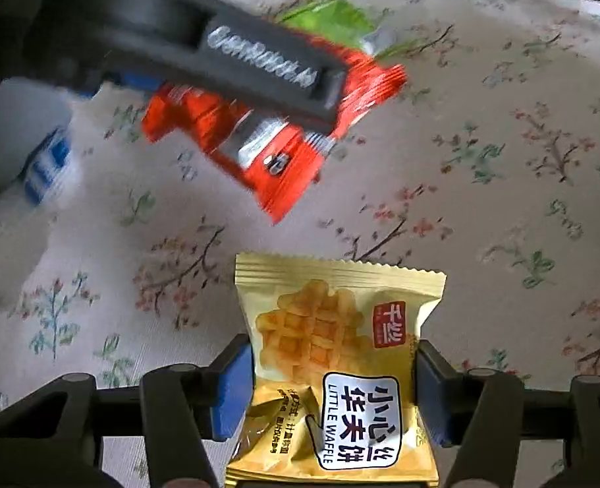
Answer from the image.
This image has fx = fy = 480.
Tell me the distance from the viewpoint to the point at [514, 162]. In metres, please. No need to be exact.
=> about 0.24 metres
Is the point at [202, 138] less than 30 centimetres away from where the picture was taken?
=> yes
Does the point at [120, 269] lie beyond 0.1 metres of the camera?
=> yes
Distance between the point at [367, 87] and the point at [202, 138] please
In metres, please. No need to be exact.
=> about 0.07 metres
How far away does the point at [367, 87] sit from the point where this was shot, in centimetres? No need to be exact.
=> about 20 centimetres
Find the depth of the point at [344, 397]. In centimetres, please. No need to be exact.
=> about 12 centimetres
